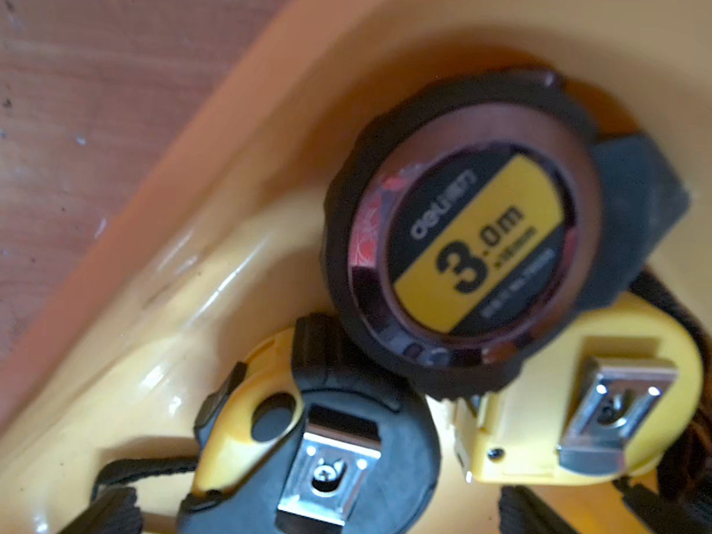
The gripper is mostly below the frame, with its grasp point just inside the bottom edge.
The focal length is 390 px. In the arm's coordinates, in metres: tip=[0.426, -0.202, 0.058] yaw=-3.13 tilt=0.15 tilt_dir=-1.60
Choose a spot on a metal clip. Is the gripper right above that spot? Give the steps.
Metal clip: pixel (309, 458)
Spot straight below the gripper: (308, 502)
Gap right in the image ≈ 0.000 m
Gap up in the image ≈ 0.013 m
Image right, in the arm's axes = (cos(yaw), sin(yaw)) = (cos(-3.13), sin(-3.13)) = (-1.000, -0.012)
Image up, in the arm's axes = (-sin(yaw), cos(yaw)) = (0.012, -1.000)
Move = gap right × image right + gap up × image up = 0.000 × (-1.000, -0.012) + 0.013 × (0.012, -1.000) = (0.000, -0.013) m
Target = tip + move = (0.426, -0.202) + (0.000, -0.013) = (0.426, -0.215) m
Length of the move = √(0.000² + (-0.013)²) = 0.013 m
Lined up (within 0.02 m)? 0.013 < 0.02, so yes
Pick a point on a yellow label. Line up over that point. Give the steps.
Yellow label: pixel (471, 236)
Spot straight below the gripper: (308, 502)
Gap right in the image ≈ 0.031 m
Gap up in the image ≈ 0.064 m
Image right, in the arm's axes = (cos(yaw), sin(yaw)) = (cos(-3.13), sin(-3.13)) = (-1.000, -0.012)
Image up, in the arm's axes = (-sin(yaw), cos(yaw)) = (0.012, -1.000)
Move = gap right × image right + gap up × image up = 0.031 × (-1.000, -0.012) + 0.064 × (0.012, -1.000) = (-0.030, -0.064) m
Target = tip + move = (0.426, -0.202) + (-0.030, -0.064) = (0.396, -0.266) m
Length of the move = √((-0.030)² + (-0.064)²) = 0.071 m
Lined up before moving (within 0.02 m)? 0.071 ≥ 0.02, so no
